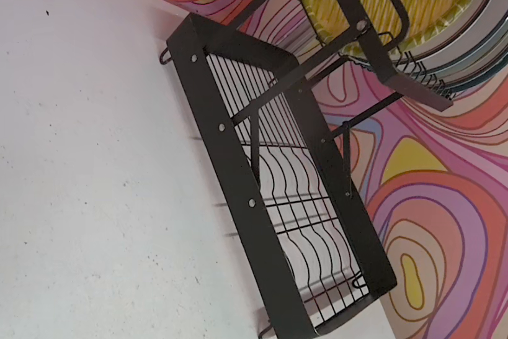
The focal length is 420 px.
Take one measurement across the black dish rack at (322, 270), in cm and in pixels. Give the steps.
Real span ≈ 23.8 cm
Edges: (208, 154), (419, 79)
Span in pixels = √((419 - 208)² + (154 - 79)²) = 224 px
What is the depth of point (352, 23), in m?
0.396
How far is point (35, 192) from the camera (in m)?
0.361
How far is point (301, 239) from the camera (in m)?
0.598
